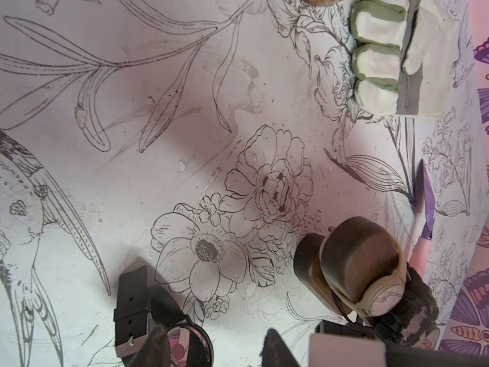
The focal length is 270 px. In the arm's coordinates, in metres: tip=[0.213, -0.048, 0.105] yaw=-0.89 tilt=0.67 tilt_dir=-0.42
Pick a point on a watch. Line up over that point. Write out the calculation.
Watch: at (133, 305)
Going straight down, the gripper lands at: (130, 253)
Offset right in the image ~ -0.008 m
Offset up in the image ~ -0.021 m
Image right, in the arm's axes = (cos(yaw), sin(yaw)) = (cos(-0.89), sin(-0.89)) = (0.629, -0.777)
Image up, in the arm's axes = (-sin(yaw), cos(yaw)) = (0.777, 0.629)
Move = offset right * image right + offset up * image up = -0.008 * (0.629, -0.777) + (-0.021) * (0.777, 0.629) = (-0.021, -0.007) m
Target = tip + move = (0.213, -0.048) + (-0.021, -0.007) = (0.192, -0.055) m
Distance to move = sqrt((-0.021)**2 + (-0.007)**2) = 0.022 m
Lined up already (within 0.02 m)? 0.022 >= 0.02, so no
